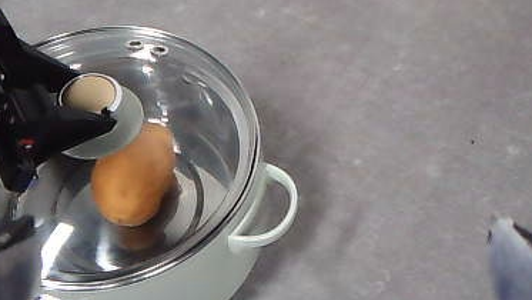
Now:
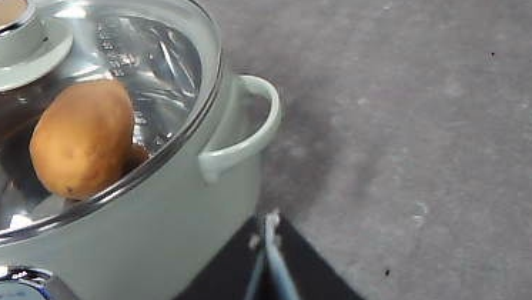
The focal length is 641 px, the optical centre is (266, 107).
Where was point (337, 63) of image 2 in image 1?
[343, 118]
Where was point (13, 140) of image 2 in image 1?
hidden
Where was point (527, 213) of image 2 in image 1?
[463, 299]
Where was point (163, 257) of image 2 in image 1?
out of view
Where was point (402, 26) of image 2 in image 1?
[405, 93]
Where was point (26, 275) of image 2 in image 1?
out of view
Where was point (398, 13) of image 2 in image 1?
[404, 78]
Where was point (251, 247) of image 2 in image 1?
on the gripper
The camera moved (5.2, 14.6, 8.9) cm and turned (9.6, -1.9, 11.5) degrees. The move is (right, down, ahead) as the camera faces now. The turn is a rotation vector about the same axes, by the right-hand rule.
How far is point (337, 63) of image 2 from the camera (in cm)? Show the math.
In image 1: (343, 118)
Lens distortion: small
Without the rotation = (343, 118) rotated by (-9.6, 1.9, -11.5) degrees = (377, 208)
Shift in y = 208 − 63 = 145 px
Pixels from centre = 208 − 107 = 101 px
Depth = (focal length × move down − pixels from centre × move ahead) ÷ shift = (641 × 14.6 − 101 × 8.9) ÷ 145 = (9358.6 − 898.9) ÷ 145 = 8459.7 ÷ 145 = 58.3 cm
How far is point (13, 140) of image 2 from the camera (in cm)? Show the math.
In image 1: hidden, so can't triangulate
Depth ≈ 49.0 cm
